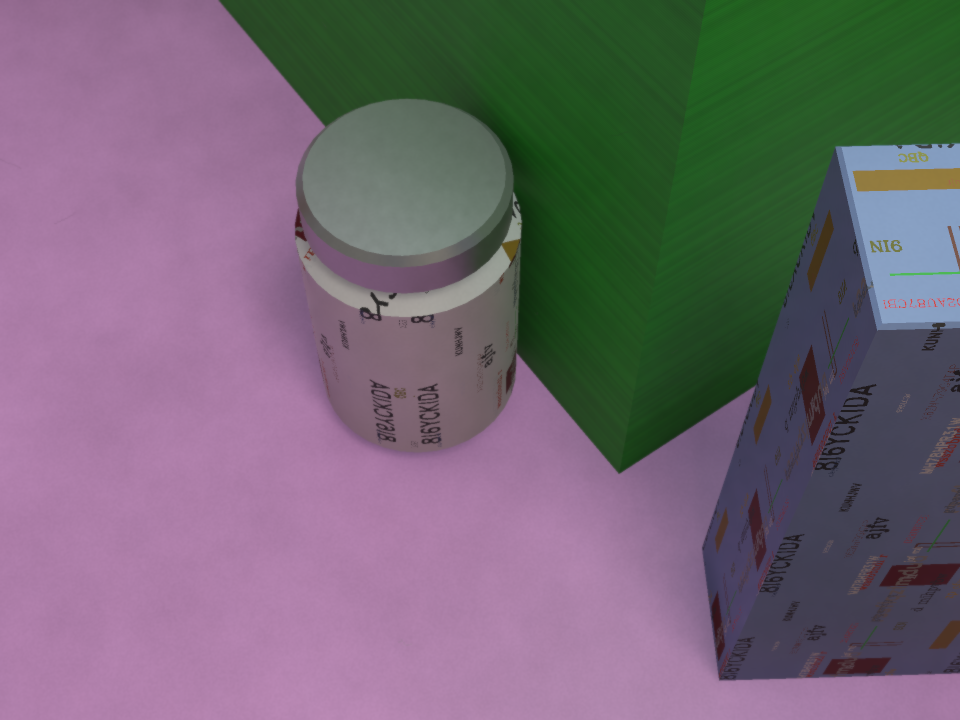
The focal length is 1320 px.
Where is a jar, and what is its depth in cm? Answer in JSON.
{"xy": [411, 271], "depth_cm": 32.4}
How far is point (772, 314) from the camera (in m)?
0.379
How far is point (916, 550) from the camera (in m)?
0.294
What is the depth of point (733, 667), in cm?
35.6
